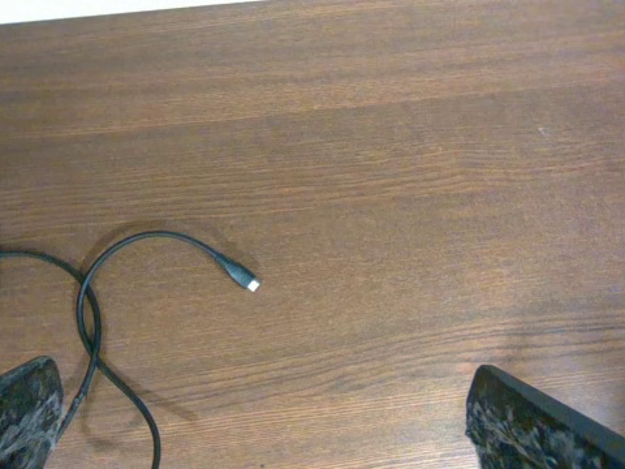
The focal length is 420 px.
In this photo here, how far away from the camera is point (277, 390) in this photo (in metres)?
0.36

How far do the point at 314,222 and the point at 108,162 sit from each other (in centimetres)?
21.4

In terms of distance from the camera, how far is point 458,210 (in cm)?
43.1

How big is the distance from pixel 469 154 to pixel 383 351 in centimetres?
22.0

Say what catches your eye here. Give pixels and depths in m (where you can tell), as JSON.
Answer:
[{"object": "thin black looped cables", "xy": [162, 232]}, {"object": "table", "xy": [402, 171], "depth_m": 0.437}]

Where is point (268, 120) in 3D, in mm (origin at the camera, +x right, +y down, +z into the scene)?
(-46, -118, 438)

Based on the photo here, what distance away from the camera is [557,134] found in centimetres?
46.7

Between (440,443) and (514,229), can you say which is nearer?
(440,443)

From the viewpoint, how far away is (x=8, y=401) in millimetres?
70

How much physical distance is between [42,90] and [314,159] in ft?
0.98

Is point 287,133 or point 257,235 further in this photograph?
point 287,133

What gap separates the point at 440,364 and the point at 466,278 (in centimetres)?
8.4

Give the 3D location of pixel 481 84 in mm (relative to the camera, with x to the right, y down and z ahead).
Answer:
(181, -163, 475)

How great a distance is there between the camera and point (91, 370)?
1.146 ft

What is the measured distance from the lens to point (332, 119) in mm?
445

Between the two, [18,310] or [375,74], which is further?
[375,74]

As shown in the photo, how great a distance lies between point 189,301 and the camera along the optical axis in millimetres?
378

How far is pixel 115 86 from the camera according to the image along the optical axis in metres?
0.43
